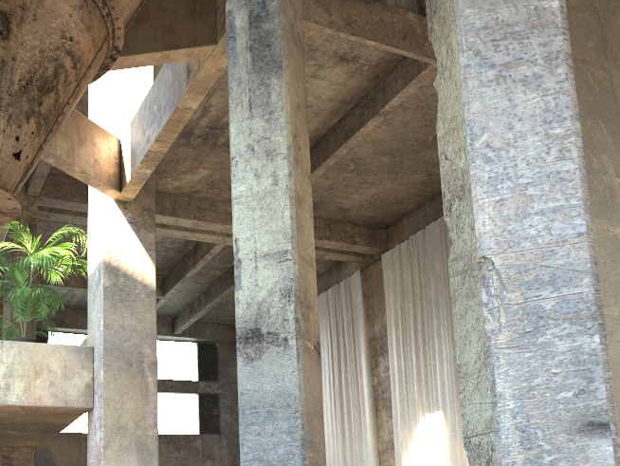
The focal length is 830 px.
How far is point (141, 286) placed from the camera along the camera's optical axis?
386 inches

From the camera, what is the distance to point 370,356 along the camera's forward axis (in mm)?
20907

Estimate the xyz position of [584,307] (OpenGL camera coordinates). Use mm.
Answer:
(745, -195, -2218)

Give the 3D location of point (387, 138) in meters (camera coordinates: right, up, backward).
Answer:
(1.52, 1.81, -16.69)

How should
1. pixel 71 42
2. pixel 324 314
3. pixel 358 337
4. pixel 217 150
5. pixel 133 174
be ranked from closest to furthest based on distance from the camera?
pixel 71 42 → pixel 133 174 → pixel 217 150 → pixel 358 337 → pixel 324 314

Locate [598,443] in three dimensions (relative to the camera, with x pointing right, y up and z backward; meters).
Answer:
(0.76, -0.54, -2.08)

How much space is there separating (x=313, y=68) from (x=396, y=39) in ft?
6.22

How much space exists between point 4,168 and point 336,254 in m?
16.2

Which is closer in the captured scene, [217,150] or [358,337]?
[217,150]

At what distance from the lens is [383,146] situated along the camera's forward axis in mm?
17010

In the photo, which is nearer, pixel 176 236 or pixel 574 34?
pixel 574 34

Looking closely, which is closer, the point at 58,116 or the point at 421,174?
the point at 58,116

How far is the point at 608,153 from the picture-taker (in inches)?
143

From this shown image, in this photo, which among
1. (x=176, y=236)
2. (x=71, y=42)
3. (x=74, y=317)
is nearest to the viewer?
(x=71, y=42)

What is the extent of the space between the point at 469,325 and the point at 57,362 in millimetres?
6902

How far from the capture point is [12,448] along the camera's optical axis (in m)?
15.3

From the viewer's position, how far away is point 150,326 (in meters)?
9.67

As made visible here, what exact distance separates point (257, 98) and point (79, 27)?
5.03 ft

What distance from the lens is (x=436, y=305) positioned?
18.3 m

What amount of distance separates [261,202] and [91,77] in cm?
213

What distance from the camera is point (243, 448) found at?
12.4ft

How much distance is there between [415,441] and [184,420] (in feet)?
122

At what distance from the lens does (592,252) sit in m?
2.27
